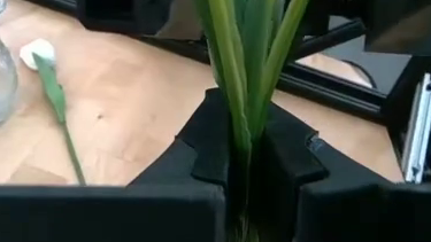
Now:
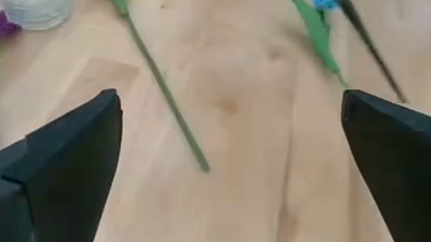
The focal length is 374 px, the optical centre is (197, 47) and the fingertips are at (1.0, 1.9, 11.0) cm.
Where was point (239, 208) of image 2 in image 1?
out of view
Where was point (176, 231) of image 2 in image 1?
out of view
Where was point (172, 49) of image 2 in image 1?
[103, 162]
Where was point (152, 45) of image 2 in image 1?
[84, 156]
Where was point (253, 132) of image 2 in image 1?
out of view
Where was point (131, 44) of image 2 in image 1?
[63, 153]
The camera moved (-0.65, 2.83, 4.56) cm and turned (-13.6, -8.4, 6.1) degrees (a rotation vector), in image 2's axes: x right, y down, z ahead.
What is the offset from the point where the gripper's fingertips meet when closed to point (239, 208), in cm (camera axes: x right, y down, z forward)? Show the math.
Same point in image 1: out of view, so can't triangulate
Depth by eye ≈ 25.9 cm
Right of the camera = (x − centre x) × depth ÷ focal length = (239 − 197) × 25.9 ÷ 374 = 2.9 cm
Down from the camera = (y − centre y) × depth ÷ focal length = (208 − 47) × 25.9 ÷ 374 = 11.1 cm
From the fingertips = (right, down, depth) − fingertips = (2.9, 11.1, 25.9) − (1.0, 1.9, 11.0) = (1.9, 9.2, 14.9) cm
Would the fingertips close on that exact spot? no
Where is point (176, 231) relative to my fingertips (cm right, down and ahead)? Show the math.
Same point in image 1: out of view, so can't triangulate
Depth by eye ≈ 24.4 cm
Right of the camera = (x − centre x) × depth ÷ focal length = (176 − 197) × 24.4 ÷ 374 = -1.4 cm
Down from the camera = (y − centre y) × depth ÷ focal length = (231 − 47) × 24.4 ÷ 374 = 12.0 cm
From the fingertips = (right, down, depth) − fingertips = (-1.4, 12.0, 24.4) − (1.0, 1.9, 11.0) = (-2.4, 10.1, 13.4) cm
Would the fingertips close on that exact spot? no
